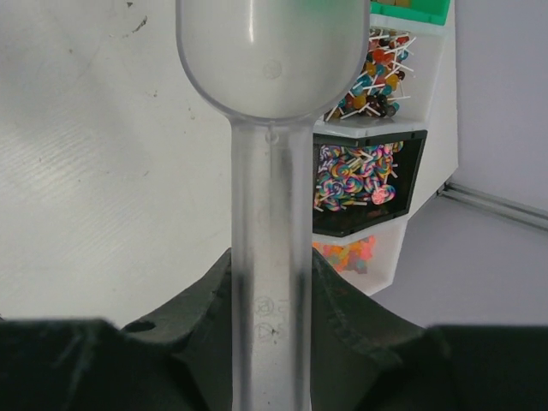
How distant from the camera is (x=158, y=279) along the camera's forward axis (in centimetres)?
39.6

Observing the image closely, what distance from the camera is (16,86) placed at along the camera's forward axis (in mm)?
266

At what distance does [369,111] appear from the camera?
45.1cm

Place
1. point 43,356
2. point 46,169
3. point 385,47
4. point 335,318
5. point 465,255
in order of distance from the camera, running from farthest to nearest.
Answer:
1. point 465,255
2. point 385,47
3. point 46,169
4. point 335,318
5. point 43,356

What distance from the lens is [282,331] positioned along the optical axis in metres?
0.115

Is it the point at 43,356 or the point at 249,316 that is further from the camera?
the point at 249,316

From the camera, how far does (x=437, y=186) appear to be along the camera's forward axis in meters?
0.712

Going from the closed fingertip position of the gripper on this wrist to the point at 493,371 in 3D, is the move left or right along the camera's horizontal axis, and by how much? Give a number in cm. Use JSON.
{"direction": "right", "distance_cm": 1.9}

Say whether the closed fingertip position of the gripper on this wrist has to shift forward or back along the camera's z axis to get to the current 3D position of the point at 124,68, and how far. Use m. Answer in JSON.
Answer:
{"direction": "forward", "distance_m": 0.157}

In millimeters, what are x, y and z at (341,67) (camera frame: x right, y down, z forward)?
(20, -40, 108)

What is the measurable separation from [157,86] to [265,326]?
275 millimetres

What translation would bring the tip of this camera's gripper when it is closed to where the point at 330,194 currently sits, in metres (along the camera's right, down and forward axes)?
(0.072, -0.033, 0.323)

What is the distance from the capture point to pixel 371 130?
1.346ft

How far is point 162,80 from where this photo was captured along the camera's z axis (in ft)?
1.078

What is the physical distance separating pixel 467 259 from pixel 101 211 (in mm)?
613

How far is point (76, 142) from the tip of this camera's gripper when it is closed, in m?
0.233

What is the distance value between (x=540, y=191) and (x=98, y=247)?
0.690 m

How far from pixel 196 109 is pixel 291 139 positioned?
0.271 meters

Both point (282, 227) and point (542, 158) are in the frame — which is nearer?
point (282, 227)

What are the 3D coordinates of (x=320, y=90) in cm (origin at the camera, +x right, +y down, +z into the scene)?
(1.4, -3.4, 10.8)

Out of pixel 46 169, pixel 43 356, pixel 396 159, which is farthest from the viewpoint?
pixel 396 159

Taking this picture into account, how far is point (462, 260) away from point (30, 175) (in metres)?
0.667

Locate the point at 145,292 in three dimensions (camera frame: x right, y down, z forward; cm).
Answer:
(-13.6, 9.2, 39.1)

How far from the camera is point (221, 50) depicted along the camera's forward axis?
10.4 cm

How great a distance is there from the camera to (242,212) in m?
0.113

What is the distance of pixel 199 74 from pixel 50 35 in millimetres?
231

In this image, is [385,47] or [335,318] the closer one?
[335,318]
